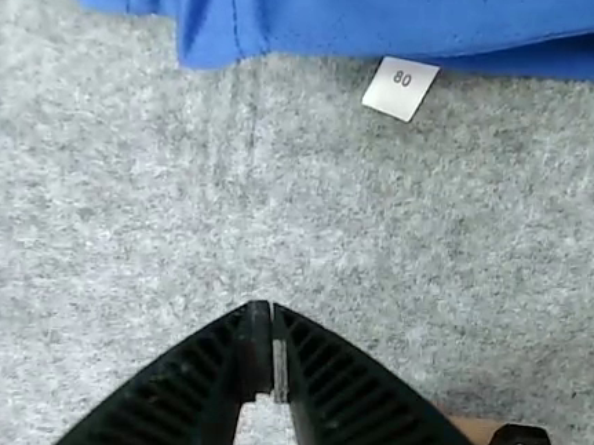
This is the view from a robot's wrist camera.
From where the picture was taken, the grey table near [8, 239] is about 17.5 cm away.
Relative to the camera, the point at [212, 400] sits at a depth of 10.2 cm.
The camera is separated from the point at [365, 256] by 18.3 cm.
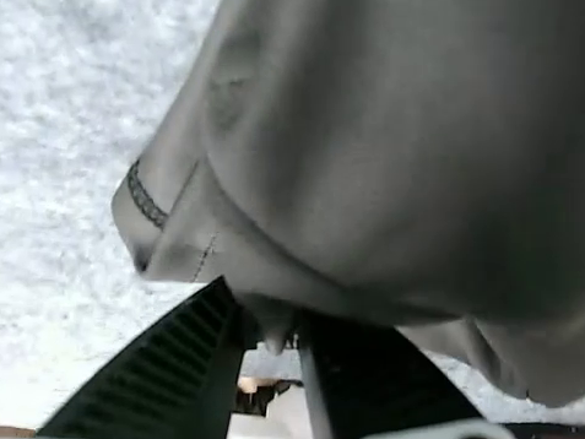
From where the picture was taken, the olive cloth near [409, 119] is about 10.2 cm away.
Relative to the camera, the point at [444, 82] sits at a depth of 9.8 cm.
The camera is separated from the point at [366, 259] by 11.7 cm.
